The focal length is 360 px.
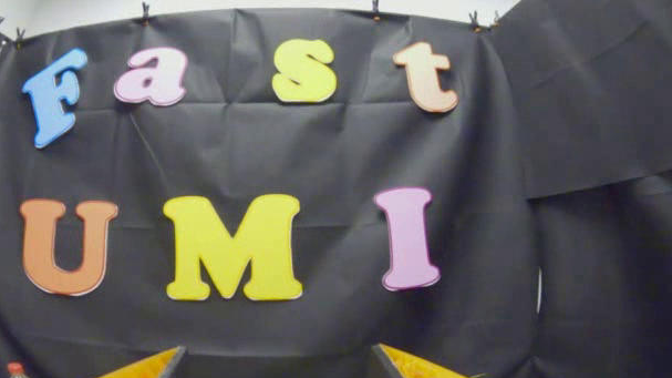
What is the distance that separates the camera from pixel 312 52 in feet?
3.410

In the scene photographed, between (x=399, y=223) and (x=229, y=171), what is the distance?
469 millimetres

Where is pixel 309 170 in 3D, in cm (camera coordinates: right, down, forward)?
(-7.0, -5.7, 94.2)

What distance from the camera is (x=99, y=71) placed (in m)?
0.927

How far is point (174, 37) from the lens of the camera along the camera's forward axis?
39.33 inches

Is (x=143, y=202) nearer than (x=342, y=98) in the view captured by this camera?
Yes

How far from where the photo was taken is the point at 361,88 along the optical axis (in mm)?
1024

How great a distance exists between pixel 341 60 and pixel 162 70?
56.2 centimetres

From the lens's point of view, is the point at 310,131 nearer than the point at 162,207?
No

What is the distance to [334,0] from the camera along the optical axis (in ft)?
3.816

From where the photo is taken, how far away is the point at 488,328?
0.854m

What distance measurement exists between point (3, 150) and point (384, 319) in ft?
4.379

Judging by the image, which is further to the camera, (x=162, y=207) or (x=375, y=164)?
(x=375, y=164)

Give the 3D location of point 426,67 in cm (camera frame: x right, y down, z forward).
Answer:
(29.9, -44.3, 105.7)

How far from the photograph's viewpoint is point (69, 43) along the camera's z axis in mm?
939

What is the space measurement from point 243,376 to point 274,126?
2.505 ft

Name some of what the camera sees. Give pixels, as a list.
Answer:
- red cap (14, 368)

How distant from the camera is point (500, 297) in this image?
0.873 m
